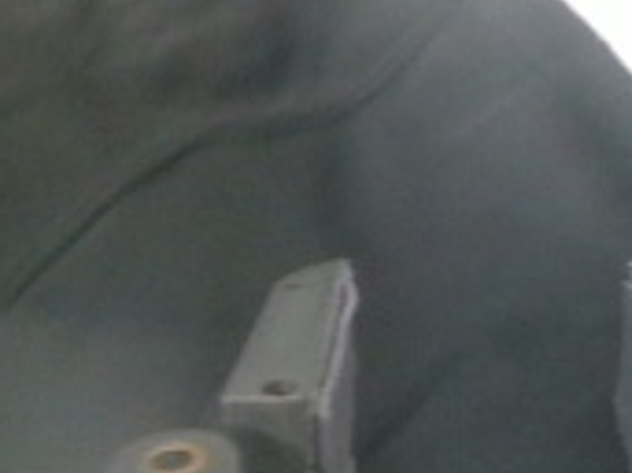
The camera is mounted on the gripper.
Input: What's the depth of pixel x=134, y=153 in this frame (cm)?
Output: about 19.6 cm
Input: What's the depth of pixel x=611, y=60 in this frame (cm)?
Output: about 18.1 cm
Input: What's the depth of pixel x=404, y=94 in this frame (cm)?
Output: about 19.4 cm
Input: What's the depth of pixel x=53, y=267 in this frame (cm)?
Output: about 18.5 cm
